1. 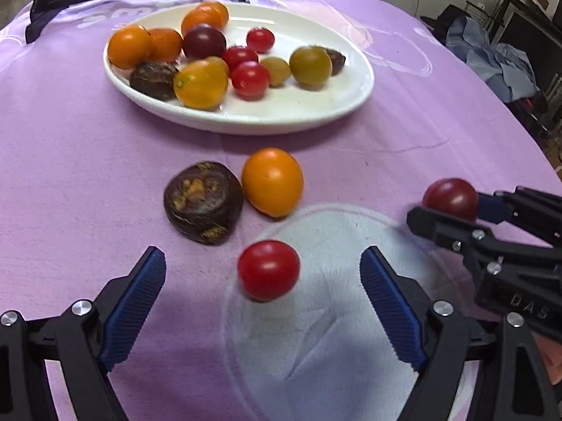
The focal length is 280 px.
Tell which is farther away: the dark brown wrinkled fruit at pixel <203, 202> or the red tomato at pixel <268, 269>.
The dark brown wrinkled fruit.
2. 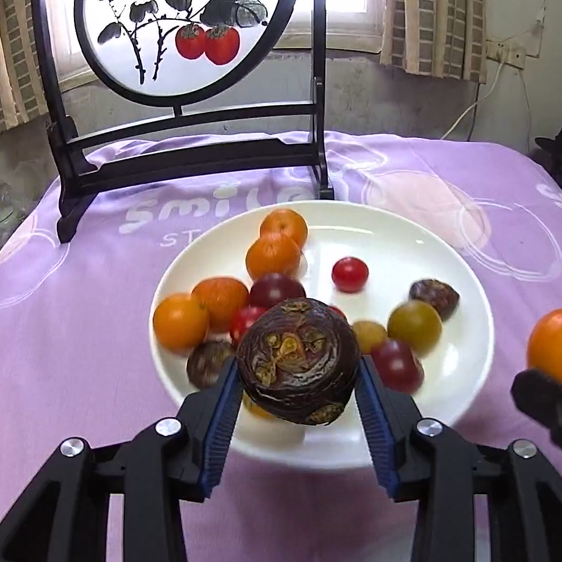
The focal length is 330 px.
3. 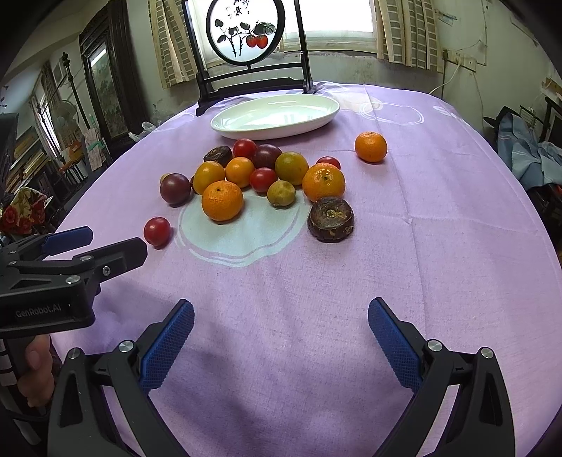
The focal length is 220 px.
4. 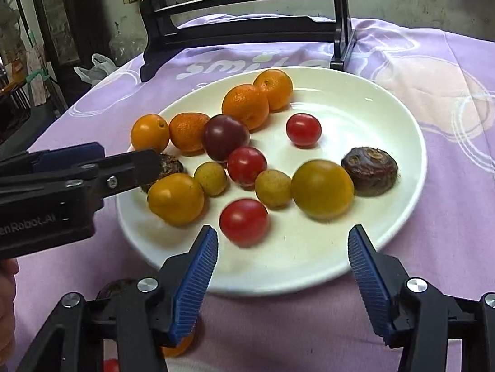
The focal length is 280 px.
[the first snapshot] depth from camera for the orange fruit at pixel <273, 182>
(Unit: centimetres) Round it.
Roughly 15 centimeters.
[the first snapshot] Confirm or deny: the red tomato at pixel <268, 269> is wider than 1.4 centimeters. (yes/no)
Yes.
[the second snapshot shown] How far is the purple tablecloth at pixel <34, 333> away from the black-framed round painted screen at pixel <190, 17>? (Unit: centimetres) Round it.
Roughly 36 centimeters.
